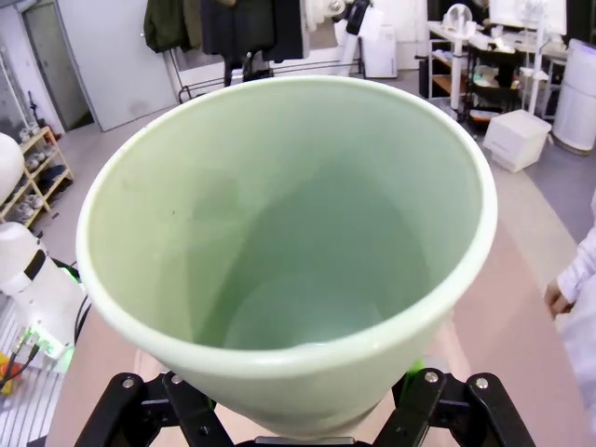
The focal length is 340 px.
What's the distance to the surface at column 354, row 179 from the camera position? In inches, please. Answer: 4.7 inches.
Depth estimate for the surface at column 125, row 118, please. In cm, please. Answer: 353.5 centimeters.
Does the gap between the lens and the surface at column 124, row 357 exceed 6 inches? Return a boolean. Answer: True
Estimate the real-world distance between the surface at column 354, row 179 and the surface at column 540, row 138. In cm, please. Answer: 228.4 centimeters.
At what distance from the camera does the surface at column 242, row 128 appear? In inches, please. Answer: 4.5 inches.
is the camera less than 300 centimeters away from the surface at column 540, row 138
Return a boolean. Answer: True
